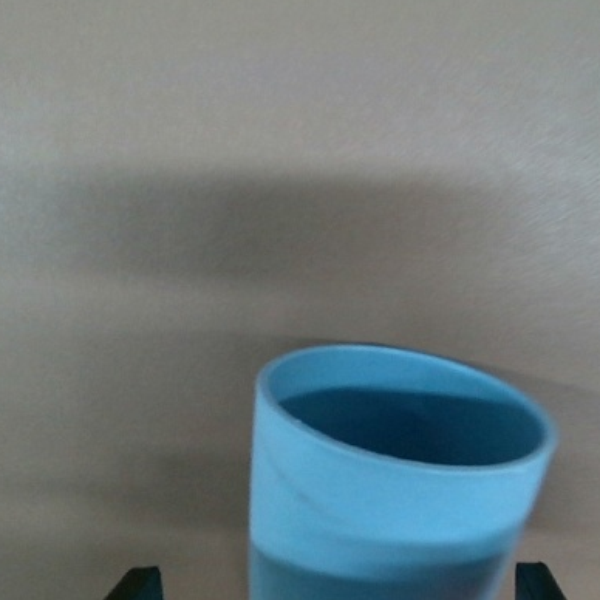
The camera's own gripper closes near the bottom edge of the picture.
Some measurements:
* **the small light-blue plastic cup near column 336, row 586 z-depth:** 13.7 cm
